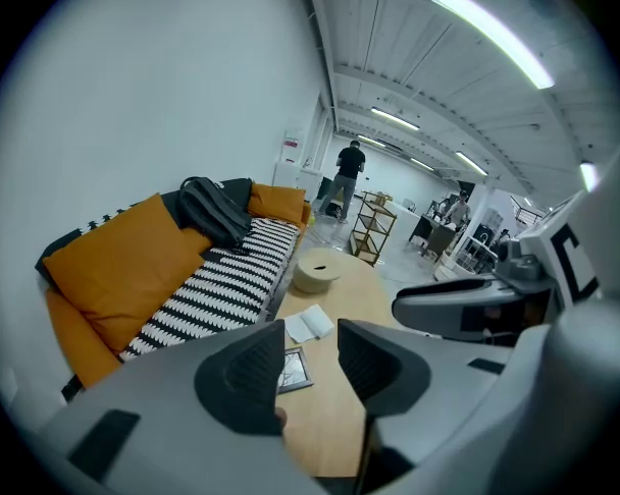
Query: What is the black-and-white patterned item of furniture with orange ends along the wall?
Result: It is a sofa.
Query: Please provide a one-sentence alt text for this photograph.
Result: A gripper reaches over a light wooden table beside a sofa in a bright, white-walled room, with people in the background.
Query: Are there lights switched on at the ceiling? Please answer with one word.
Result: Yes
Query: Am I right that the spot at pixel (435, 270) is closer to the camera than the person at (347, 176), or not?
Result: Yes
